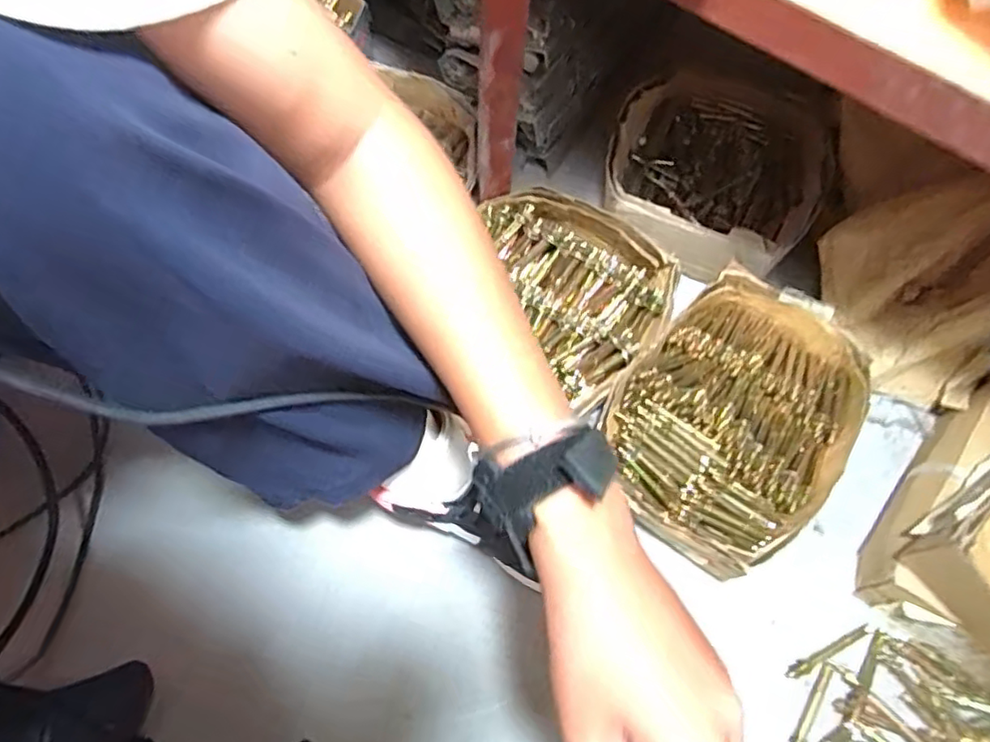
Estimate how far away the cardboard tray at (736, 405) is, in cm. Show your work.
Edges: (813, 308), (654, 535)
Real size: about 23.2 cm
Apparent size = sqrt((813 - 654)^2 + (535 - 308)^2) = 277 px
Focal length: about 640 px
Depth = focal length * real size / apparent size = 640 * 23.2 / 277 = 53.6 cm
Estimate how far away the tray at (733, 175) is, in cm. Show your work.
Edges: (604, 176), (828, 176)
Real size: about 21.8 cm
Apparent size = 828 - 604 = 224 px
Depth = focal length * real size / apparent size = 640 * 21.8 / 224 = 62.3 cm
